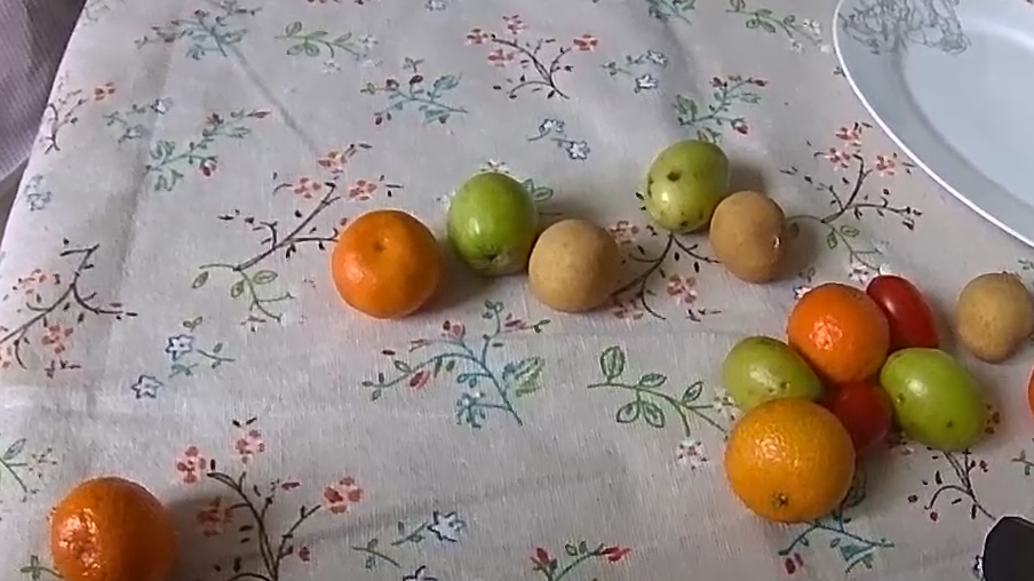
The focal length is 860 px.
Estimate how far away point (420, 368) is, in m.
0.253
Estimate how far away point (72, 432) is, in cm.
24.3
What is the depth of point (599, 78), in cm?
32.1
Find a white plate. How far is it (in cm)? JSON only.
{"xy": [988, 92], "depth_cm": 32.3}
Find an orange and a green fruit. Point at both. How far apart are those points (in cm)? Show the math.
Orange: pixel (792, 459), depth ≈ 20.7 cm
Green fruit: pixel (938, 406), depth ≈ 22.1 cm
Difference in the image plane ≈ 5.6 cm
Depth difference = 22.1 − 20.7 = 1.4 cm
Total distance = √(difference in the image plane² + depth difference²) = √(5.6² + 1.4²) = 5.8 cm
